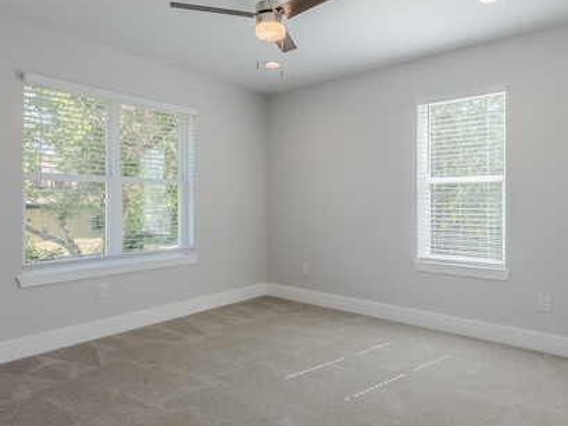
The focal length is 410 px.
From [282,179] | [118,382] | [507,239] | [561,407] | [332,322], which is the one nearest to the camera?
[561,407]

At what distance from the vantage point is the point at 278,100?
17.1 ft

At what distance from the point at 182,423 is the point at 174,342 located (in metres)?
1.38

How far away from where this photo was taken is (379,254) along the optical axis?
4299mm

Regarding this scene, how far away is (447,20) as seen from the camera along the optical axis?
306cm

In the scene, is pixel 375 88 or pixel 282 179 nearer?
pixel 375 88

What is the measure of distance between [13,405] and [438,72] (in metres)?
4.10

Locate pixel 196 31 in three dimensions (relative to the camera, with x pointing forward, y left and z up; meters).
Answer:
(3.35, 0.70, 1.48)

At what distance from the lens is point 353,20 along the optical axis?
3083 millimetres

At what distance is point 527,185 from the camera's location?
3.31 meters

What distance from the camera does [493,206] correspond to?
3540 millimetres

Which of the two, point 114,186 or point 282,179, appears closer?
point 114,186

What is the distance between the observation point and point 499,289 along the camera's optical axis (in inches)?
137

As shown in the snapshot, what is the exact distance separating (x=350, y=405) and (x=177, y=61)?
3451mm

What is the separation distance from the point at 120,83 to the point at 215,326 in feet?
8.07

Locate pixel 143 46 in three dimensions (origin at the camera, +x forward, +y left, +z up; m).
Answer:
(3.73, 1.26, 1.50)

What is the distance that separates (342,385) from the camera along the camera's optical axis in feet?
9.01

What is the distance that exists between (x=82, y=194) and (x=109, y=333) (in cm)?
127

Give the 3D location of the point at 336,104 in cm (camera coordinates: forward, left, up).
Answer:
(461, -60, 123)

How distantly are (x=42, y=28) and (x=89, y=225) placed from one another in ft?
5.48

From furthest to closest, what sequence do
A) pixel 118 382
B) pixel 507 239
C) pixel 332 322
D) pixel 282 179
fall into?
pixel 282 179, pixel 332 322, pixel 507 239, pixel 118 382

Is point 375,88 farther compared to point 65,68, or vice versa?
point 375,88

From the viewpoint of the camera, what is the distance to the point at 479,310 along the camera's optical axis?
142 inches
